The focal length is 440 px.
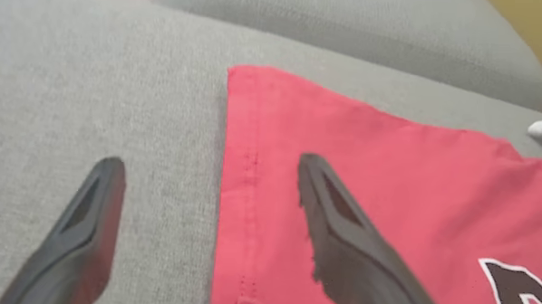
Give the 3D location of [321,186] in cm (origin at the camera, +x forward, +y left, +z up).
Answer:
(9.5, -1.0, -0.7)

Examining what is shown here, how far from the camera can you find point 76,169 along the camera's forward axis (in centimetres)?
19.8

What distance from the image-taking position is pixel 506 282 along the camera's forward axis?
239 mm

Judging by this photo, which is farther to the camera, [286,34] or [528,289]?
[286,34]

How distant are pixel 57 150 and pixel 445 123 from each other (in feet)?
0.917

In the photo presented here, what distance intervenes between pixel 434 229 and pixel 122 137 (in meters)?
0.169

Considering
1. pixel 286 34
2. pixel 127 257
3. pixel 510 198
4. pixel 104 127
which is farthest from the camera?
pixel 286 34

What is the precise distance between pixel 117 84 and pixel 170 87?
0.108 ft

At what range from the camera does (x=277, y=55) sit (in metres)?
0.363

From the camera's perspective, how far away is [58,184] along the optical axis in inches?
7.48

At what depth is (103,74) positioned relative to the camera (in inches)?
10.14

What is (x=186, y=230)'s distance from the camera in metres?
0.197

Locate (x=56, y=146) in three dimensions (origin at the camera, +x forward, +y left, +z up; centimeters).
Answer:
(20.5, 10.5, 0.3)

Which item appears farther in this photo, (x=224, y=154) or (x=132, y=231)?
(x=224, y=154)

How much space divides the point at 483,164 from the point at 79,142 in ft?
0.787

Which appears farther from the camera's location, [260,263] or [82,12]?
[82,12]

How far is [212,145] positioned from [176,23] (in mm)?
150

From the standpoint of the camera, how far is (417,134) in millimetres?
305

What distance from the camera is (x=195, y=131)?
24.5 cm

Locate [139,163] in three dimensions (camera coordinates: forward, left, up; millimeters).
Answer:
(215, 66, -6)

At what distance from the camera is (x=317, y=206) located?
9.3 centimetres

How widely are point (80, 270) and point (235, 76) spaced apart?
8.09 inches

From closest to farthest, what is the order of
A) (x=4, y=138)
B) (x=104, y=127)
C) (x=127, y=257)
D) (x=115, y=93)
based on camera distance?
(x=127, y=257) → (x=4, y=138) → (x=104, y=127) → (x=115, y=93)
